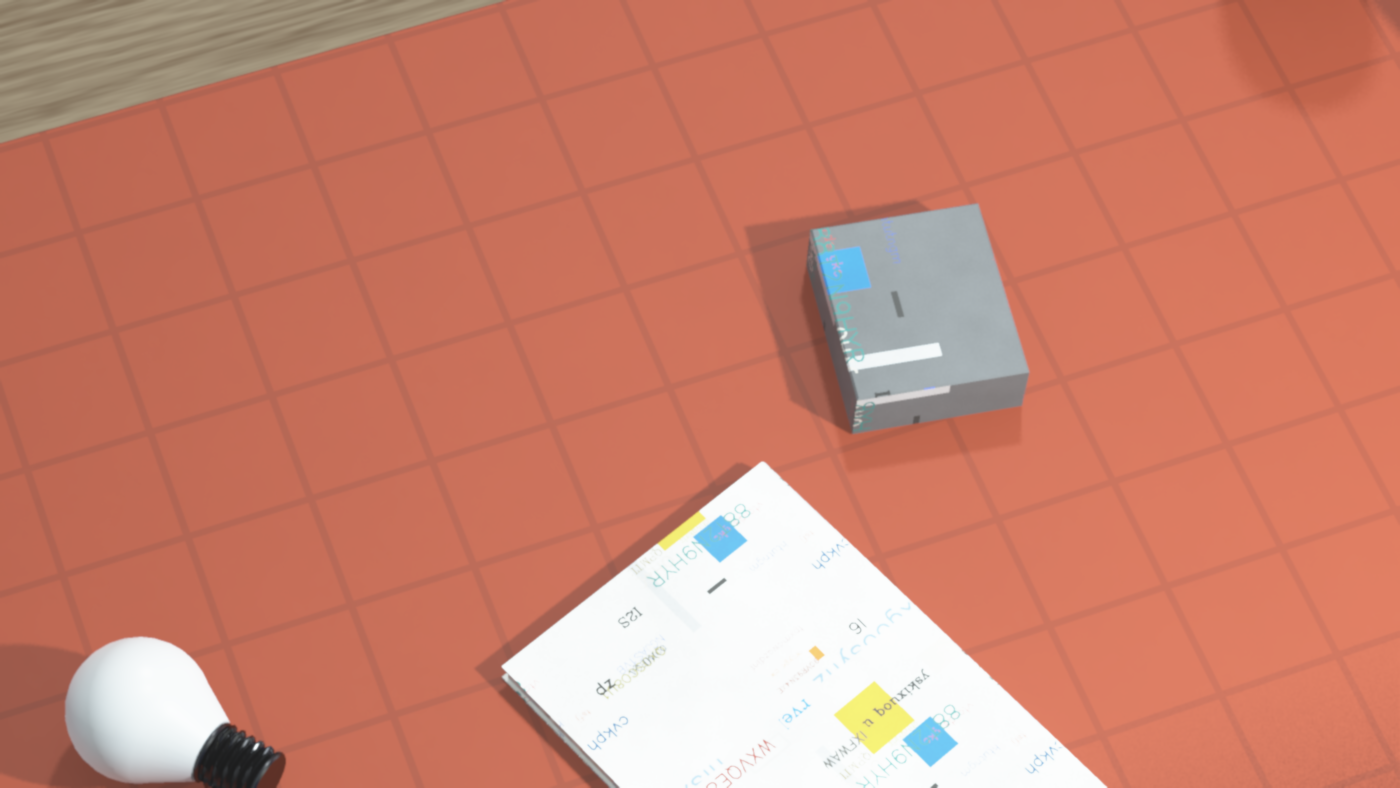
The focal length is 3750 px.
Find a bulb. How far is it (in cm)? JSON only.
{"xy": [160, 721], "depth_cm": 139.1}
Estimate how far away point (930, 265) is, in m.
1.533
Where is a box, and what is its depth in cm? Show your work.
Location: (916, 318)
Edge pixels: (890, 217), (945, 418)
Span in pixels = sqrt((945 - 890)^2 + (418 - 217)^2) = 208 px
True span ≈ 8.8 cm
Depth = focal length * true span / span in pixels = 3750 * 8.8 / 208 = 158.7 cm
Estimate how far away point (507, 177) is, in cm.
158.1
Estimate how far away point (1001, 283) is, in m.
1.530
